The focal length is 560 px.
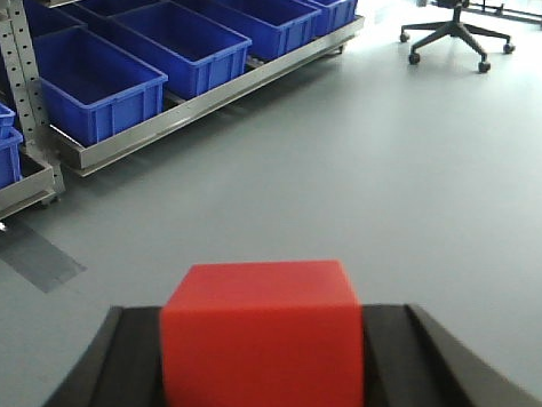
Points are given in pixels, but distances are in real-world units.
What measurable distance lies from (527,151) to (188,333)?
7.791 ft

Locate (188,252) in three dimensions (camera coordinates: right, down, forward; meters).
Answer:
(-0.252, 0.147, 1.709)

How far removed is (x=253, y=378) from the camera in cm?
9.6

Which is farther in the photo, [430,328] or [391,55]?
[391,55]

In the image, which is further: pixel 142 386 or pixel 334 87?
pixel 334 87

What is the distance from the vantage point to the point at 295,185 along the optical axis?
6.653 feet

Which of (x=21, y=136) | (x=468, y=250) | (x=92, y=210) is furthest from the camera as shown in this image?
(x=92, y=210)

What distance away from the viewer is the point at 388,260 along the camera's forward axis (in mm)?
1678

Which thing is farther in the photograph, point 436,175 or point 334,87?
point 334,87

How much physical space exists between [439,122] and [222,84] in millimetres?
960

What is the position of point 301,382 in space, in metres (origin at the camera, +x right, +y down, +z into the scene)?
(0.005, 0.030, 0.096)

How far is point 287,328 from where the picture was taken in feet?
0.31

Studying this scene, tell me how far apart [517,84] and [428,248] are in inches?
58.72

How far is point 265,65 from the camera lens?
7.929 ft

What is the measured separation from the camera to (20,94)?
1.68 m

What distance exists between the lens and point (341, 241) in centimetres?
175.0

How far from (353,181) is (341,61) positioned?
128.8 centimetres

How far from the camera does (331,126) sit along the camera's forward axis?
243.0 cm

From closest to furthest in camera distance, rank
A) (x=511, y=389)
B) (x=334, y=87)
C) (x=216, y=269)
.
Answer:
(x=511, y=389) → (x=216, y=269) → (x=334, y=87)

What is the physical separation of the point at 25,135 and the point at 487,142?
1727 millimetres

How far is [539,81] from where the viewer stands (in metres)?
2.82

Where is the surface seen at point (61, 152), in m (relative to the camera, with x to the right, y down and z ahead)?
(-0.692, -0.169, 1.848)
